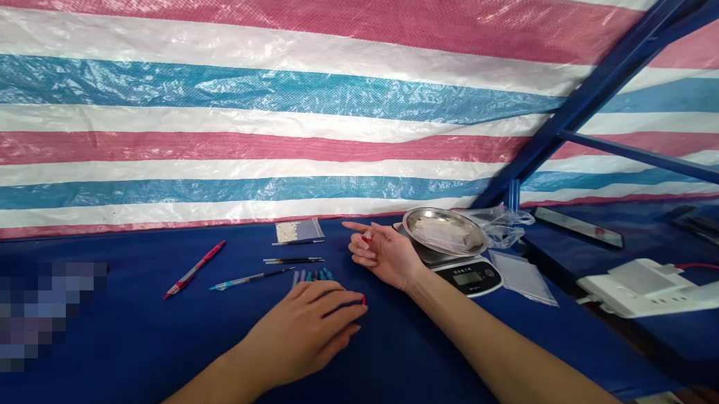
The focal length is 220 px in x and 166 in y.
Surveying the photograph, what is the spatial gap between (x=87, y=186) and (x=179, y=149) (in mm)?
220

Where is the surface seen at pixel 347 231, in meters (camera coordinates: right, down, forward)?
(-0.030, 0.088, 0.504)

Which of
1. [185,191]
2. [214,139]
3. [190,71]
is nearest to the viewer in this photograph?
[190,71]

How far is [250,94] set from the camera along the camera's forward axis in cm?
29.3

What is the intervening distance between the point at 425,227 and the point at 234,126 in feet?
1.48

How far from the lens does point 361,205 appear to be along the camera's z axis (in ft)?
1.79

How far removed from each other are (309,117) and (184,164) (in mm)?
273

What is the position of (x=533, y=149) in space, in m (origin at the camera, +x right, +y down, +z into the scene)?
(0.334, -0.141, 0.488)

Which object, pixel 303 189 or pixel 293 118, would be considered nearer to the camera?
pixel 293 118

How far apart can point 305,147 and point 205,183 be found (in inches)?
9.34

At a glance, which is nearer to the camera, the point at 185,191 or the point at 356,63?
the point at 356,63

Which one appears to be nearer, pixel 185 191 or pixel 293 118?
pixel 293 118

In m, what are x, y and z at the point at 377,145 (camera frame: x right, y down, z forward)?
(0.032, -0.141, 0.409)

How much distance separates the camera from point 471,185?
21.65 inches

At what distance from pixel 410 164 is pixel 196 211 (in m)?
0.50

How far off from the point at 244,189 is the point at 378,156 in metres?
0.30

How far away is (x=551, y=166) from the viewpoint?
63.8cm

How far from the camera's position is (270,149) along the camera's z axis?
0.39m

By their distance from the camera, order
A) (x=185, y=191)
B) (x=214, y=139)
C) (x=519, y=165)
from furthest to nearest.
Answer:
(x=519, y=165) > (x=185, y=191) > (x=214, y=139)

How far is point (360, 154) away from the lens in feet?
1.39

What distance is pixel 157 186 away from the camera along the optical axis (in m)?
0.38

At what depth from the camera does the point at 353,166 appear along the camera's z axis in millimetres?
478

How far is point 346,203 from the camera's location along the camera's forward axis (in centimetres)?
53.6
